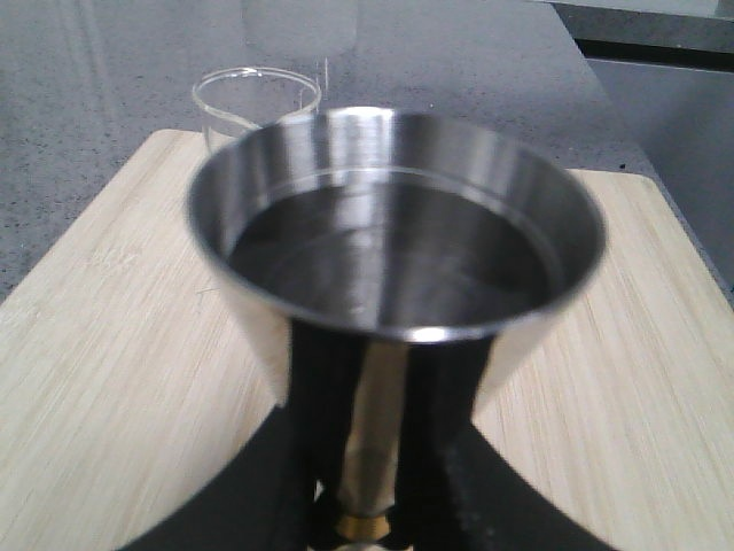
**Is the point at x=125, y=410 further away from the camera than the point at x=361, y=284?**
Yes.

**I need to know if the point at x=270, y=138 is closer than 6 cm to the camera.**
No.

**Determine whether the point at x=139, y=452 is positioned at a distance of less than 12 cm from the camera.**
No.

